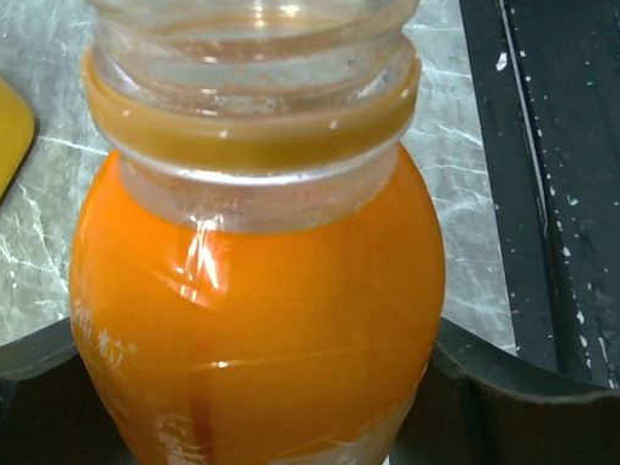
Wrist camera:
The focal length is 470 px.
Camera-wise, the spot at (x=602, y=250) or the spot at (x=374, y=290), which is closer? Going with the spot at (x=374, y=290).
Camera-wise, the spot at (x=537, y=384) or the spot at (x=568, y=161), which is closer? Going with the spot at (x=537, y=384).
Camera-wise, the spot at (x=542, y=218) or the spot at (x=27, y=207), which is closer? Going with the spot at (x=542, y=218).
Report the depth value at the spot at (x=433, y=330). Approximately 7.9 cm.
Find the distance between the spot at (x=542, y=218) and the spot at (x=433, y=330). Estimated: 25.3 cm.
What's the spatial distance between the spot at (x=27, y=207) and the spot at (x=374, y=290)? It comes to 40.6 cm.
